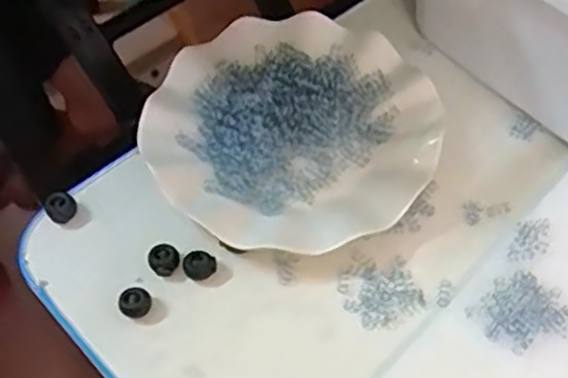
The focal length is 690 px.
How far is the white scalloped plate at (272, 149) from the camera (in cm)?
44.9
